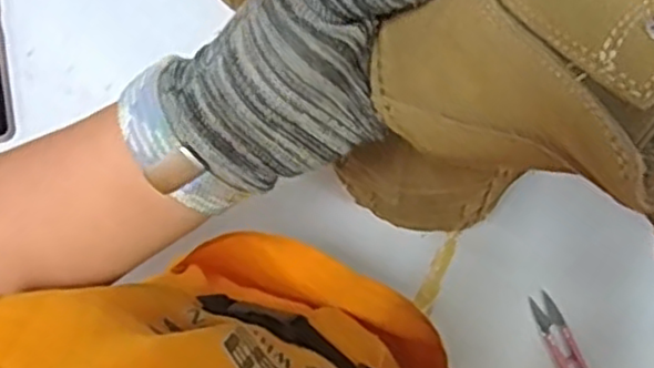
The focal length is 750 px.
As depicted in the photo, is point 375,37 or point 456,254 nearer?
point 375,37

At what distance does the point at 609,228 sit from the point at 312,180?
0.885 ft

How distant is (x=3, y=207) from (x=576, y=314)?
503 millimetres

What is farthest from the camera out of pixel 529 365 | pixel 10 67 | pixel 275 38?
pixel 10 67

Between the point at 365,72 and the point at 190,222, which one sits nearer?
the point at 365,72

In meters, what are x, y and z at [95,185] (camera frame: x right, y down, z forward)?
(-0.096, 0.001, 0.312)

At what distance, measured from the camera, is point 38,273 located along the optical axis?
330 millimetres

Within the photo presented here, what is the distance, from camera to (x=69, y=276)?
1.084 ft

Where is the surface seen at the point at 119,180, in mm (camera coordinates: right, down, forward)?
(-86, -1, 310)

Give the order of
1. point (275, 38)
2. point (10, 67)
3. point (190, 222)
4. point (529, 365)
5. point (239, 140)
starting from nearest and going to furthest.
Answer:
point (275, 38) < point (239, 140) < point (190, 222) < point (529, 365) < point (10, 67)

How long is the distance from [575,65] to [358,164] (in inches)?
12.59

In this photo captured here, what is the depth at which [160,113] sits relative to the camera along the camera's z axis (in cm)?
29.4

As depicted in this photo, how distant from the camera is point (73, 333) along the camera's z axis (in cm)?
27.8

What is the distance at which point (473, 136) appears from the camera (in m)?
0.257

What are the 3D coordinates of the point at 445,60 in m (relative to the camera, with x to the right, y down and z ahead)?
(0.039, -0.041, 0.250)

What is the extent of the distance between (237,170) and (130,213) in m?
0.052

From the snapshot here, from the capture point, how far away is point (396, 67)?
0.900ft

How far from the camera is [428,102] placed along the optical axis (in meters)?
0.264

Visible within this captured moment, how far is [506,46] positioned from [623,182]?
5.7 centimetres

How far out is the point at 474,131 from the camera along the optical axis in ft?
0.834

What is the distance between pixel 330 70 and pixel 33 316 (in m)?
0.147

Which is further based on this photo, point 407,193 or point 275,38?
point 407,193

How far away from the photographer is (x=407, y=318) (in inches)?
20.03
